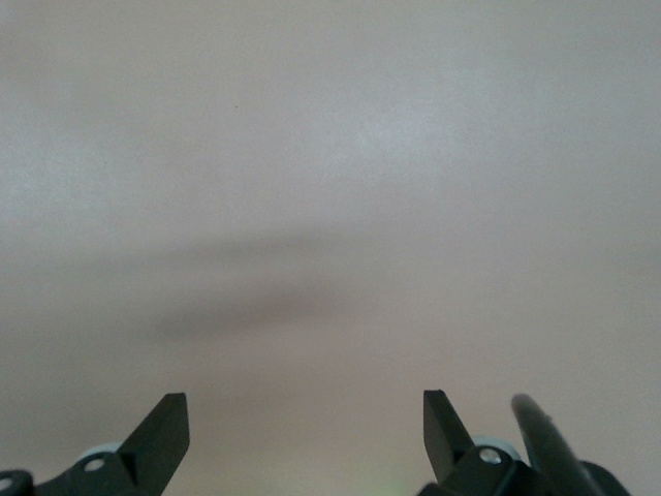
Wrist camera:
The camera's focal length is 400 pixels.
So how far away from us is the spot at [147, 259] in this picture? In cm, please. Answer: about 59.6 cm
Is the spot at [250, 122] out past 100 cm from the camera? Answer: no
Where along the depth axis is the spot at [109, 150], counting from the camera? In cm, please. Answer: about 56.8 cm
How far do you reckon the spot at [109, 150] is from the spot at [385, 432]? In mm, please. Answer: about 601 mm
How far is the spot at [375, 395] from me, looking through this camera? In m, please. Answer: about 0.633 m
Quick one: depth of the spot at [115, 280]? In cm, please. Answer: about 60.1 cm
